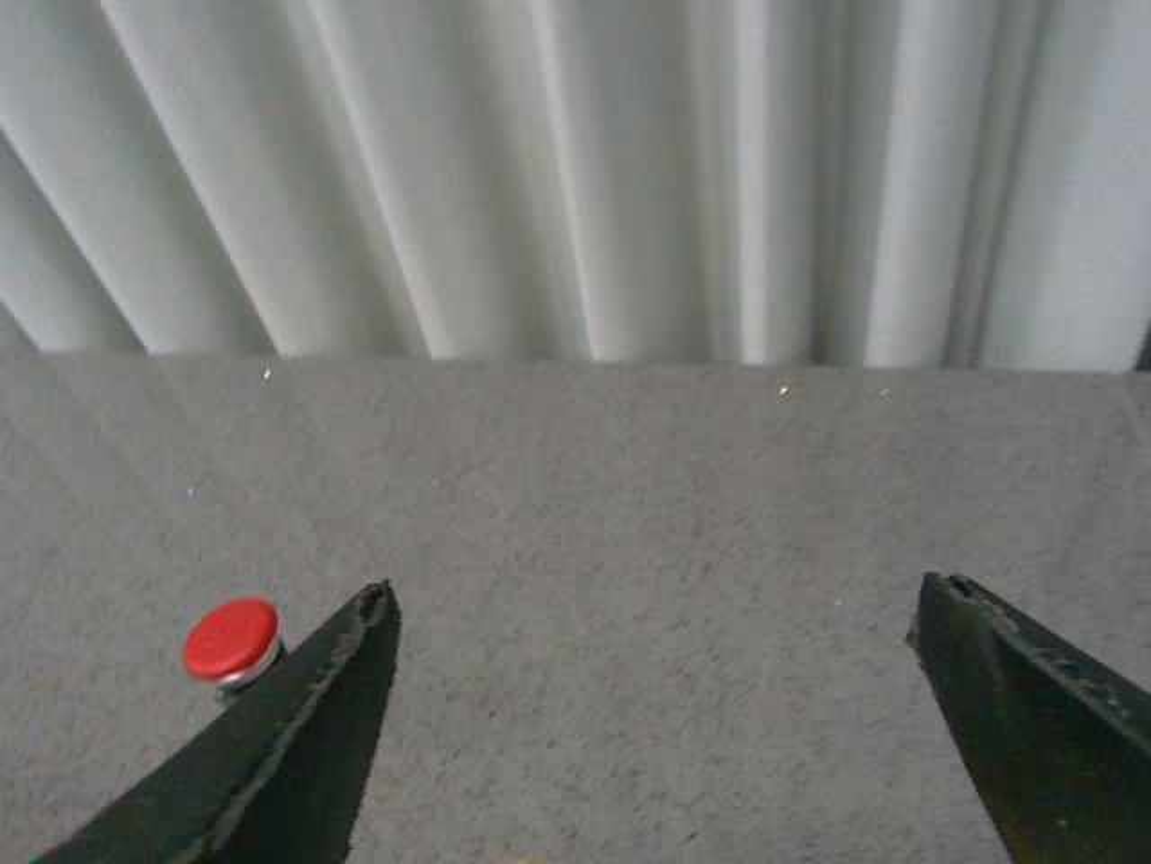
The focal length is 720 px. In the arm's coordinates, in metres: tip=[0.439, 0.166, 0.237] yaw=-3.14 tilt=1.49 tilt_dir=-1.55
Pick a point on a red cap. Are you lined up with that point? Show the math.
Red cap: at (229, 639)
Where the gripper would land if lowered vertically: below the image
Error right in the image ≈ -0.183 m
Error up in the image ≈ 0.127 m
Image right, in the arm's axes = (cos(yaw), sin(yaw)) = (cos(-3.14), sin(-3.14)) = (-1.000, -0.002)
Image up, in the arm's axes = (-sin(yaw), cos(yaw)) = (0.002, -1.000)
Move = error right · image right + error up · image up = -0.183 · (-1.000, -0.002) + 0.127 · (0.002, -1.000) = (0.183, -0.127) m
Goal = tip + move = (0.439, 0.166) + (0.183, -0.127) = (0.622, 0.039) m
Length of the move = √(0.183² + (-0.127)²) = 0.223 m
Lined up (within 0.02 m)? 0.223 ≥ 0.02, so no
